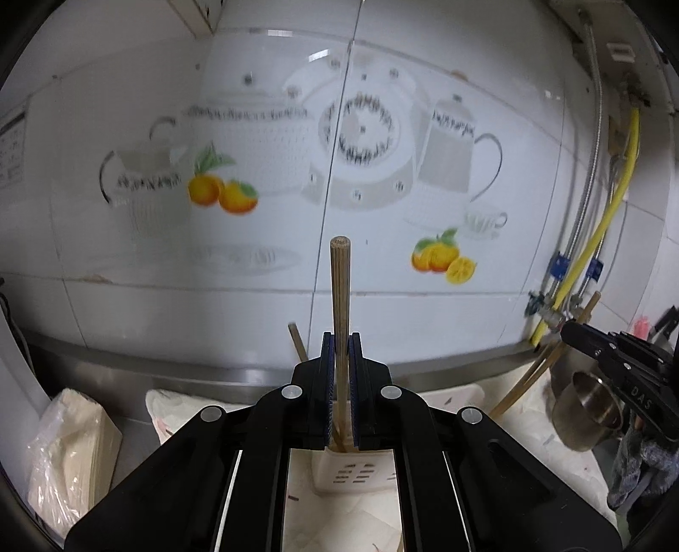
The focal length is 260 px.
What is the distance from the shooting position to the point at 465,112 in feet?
0.691

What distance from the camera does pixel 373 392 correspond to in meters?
0.078

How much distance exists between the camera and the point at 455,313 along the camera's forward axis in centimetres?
32.8

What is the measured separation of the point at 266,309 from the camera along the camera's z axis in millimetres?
261

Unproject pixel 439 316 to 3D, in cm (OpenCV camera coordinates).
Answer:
(12.7, 5.4, 32.2)

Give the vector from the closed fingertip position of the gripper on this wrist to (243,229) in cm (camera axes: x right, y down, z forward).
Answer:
(-8.8, -7.5, 8.9)

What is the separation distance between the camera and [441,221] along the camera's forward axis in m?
0.261

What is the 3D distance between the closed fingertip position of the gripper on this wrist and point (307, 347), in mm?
179

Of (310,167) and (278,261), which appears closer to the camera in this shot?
(310,167)

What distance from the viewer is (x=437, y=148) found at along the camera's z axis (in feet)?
0.736

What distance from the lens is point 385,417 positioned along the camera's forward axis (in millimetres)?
70

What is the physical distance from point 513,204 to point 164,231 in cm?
39.4

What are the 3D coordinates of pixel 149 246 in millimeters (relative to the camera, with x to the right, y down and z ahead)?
(-186, -28, 202)

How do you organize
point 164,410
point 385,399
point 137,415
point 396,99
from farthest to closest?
1. point 137,415
2. point 164,410
3. point 396,99
4. point 385,399

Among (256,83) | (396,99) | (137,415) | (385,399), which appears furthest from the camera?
(137,415)

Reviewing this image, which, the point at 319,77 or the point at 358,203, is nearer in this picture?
the point at 319,77

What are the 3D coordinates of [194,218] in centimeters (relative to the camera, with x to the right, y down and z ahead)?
(-13.2, -5.1, 20.4)

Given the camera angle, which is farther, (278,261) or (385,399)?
(278,261)

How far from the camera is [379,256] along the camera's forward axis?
263 millimetres

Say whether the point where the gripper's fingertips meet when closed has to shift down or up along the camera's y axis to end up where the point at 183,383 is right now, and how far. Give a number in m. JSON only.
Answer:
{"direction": "down", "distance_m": 0.092}

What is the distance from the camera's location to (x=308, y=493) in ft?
0.781

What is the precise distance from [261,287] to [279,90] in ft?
0.601

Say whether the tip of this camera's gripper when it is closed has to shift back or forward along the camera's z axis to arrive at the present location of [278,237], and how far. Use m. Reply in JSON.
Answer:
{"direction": "forward", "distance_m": 0.101}

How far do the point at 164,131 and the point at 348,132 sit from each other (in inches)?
6.44

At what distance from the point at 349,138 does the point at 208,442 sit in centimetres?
22.7

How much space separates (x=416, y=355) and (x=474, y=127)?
301 millimetres

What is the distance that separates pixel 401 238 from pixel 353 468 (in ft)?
0.765
